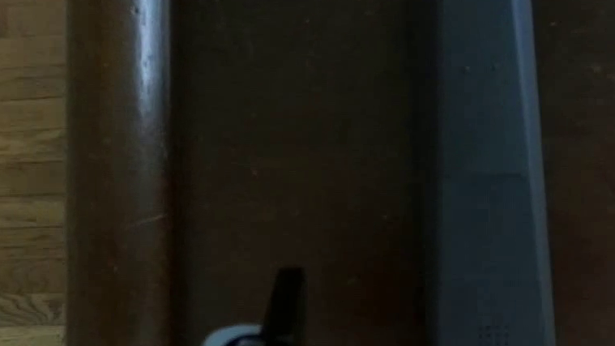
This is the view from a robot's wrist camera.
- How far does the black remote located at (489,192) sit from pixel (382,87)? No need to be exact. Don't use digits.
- sixty-three millimetres
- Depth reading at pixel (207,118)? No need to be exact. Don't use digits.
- two hundred fifty millimetres
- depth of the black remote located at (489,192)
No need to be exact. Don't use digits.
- two hundred five millimetres
